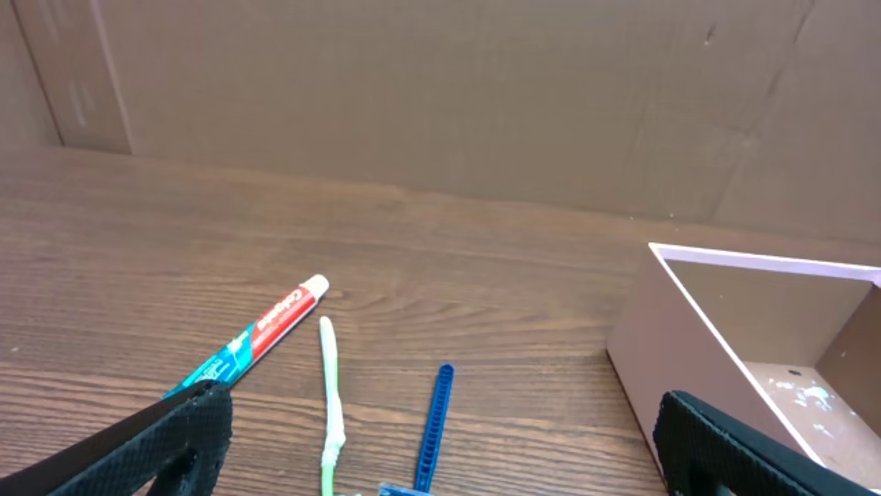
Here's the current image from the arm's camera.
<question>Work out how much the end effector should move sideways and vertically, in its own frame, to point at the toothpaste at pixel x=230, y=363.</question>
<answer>14.1 centimeters left; 12.7 centimeters down</answer>
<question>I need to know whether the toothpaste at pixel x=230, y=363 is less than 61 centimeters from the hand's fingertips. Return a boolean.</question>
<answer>True</answer>
